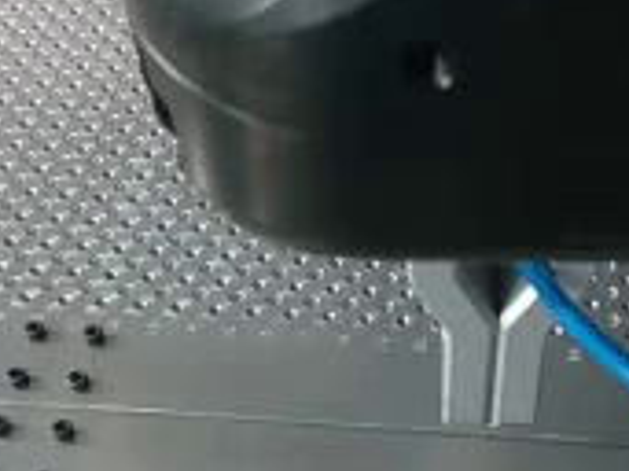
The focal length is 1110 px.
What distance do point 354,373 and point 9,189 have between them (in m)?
0.243

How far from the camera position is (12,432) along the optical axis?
54.3cm

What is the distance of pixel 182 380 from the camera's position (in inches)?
22.08

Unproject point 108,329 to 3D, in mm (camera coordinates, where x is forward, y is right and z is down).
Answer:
(587, -106, 49)

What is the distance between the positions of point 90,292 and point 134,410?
85mm

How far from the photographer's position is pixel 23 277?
0.617 meters

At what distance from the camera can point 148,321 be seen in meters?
0.590

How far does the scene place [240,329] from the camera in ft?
1.915

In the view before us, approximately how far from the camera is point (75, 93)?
0.732 m

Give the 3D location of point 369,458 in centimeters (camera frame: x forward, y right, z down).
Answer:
(52.3, 2.6, 10.5)

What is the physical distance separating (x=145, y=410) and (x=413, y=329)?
142 mm

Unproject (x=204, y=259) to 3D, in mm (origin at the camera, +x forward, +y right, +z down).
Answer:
(622, -60, 13)

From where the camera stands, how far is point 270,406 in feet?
1.794

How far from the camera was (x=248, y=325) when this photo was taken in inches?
23.07

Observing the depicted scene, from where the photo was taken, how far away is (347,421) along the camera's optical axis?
0.539 meters
